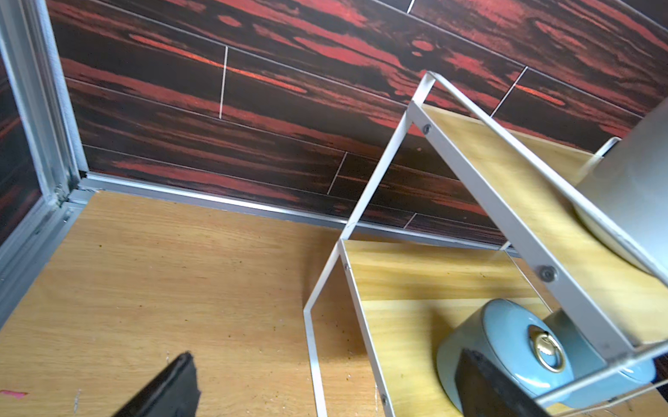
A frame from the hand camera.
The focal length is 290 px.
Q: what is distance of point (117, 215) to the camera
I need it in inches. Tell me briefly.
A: The camera is separated from point (117, 215) by 17.8in.
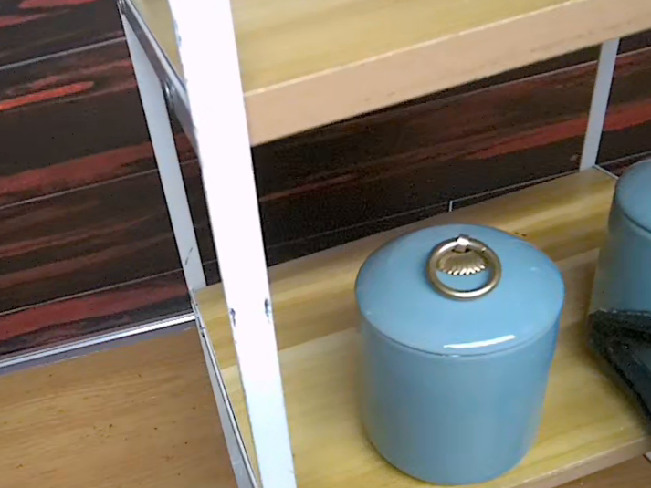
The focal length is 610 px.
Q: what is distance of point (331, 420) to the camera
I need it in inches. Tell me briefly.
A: The camera is separated from point (331, 420) by 11.3in.
